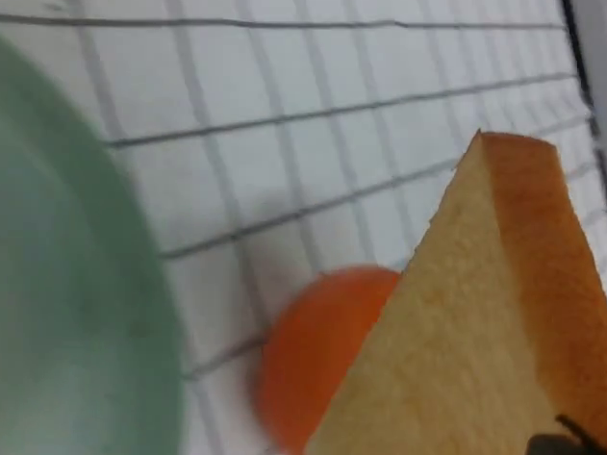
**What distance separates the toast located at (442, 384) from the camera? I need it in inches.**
6.6

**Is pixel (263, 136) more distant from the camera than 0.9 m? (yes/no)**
no

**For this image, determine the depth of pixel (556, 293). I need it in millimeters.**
141

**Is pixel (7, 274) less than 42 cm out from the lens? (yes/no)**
yes

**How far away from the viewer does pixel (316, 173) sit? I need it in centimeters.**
39.7

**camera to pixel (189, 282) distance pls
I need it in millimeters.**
308

